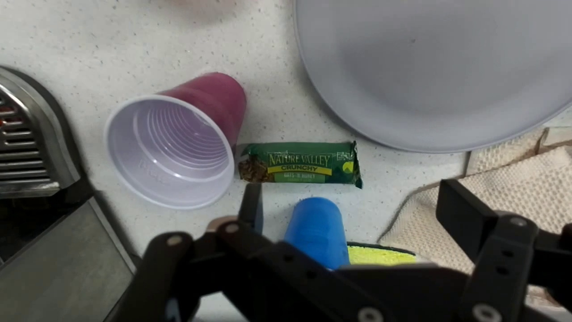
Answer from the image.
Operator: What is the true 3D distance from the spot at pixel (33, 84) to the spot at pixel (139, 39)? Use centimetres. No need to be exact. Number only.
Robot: 12
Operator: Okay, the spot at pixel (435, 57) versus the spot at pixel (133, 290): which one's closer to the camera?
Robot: spot at pixel (133, 290)
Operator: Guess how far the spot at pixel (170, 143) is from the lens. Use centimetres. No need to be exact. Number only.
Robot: 25
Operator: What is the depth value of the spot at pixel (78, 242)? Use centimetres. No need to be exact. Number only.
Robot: 34
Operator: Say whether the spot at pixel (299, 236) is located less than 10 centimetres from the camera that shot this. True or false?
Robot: false
